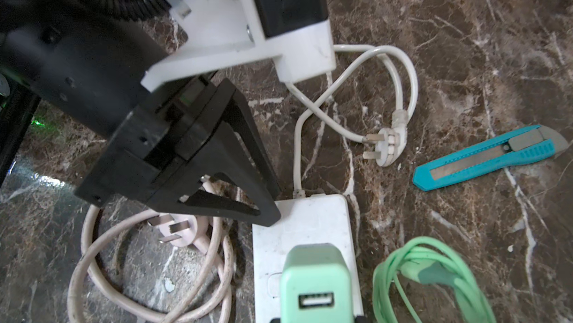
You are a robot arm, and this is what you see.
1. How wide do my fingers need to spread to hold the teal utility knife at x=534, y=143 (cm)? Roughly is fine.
3
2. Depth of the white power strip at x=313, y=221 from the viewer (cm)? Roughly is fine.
19
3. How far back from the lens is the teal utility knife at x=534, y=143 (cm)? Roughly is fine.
23
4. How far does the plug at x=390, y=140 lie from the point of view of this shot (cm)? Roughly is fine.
21
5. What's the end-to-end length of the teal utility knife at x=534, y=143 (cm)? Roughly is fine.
16
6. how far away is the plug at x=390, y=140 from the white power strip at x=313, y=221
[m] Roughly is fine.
0.10
